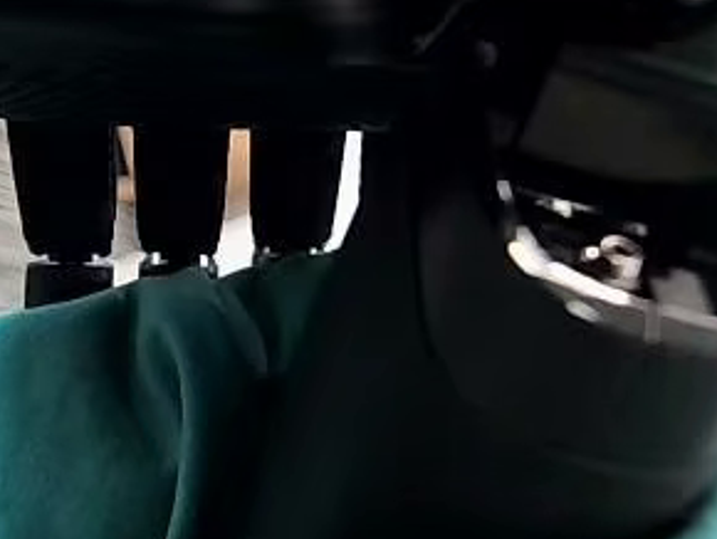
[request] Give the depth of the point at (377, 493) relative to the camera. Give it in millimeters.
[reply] 79
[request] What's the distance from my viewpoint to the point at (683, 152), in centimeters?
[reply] 7.2
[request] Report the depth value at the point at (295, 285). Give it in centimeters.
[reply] 10.3
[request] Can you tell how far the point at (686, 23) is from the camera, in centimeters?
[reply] 6.6
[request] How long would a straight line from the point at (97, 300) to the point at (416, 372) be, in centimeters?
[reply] 5.3
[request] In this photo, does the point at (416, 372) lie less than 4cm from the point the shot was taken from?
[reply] no
